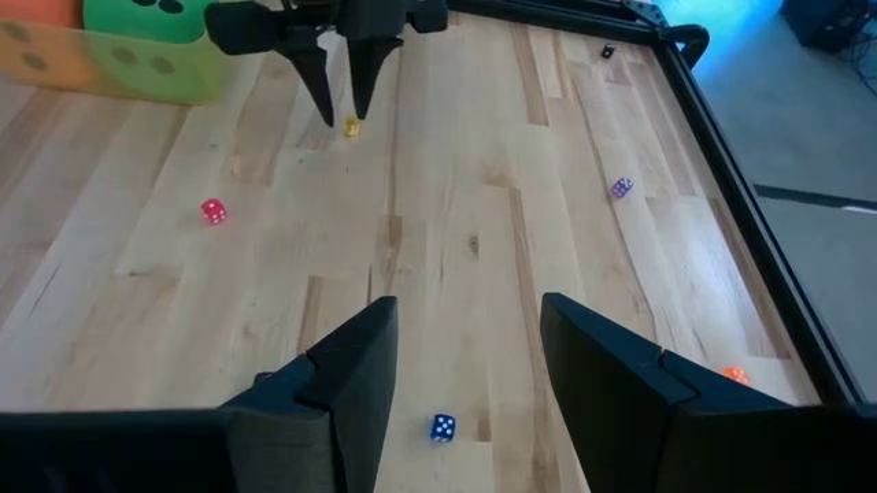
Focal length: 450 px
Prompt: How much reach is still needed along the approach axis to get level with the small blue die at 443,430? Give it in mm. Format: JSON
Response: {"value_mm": 120}

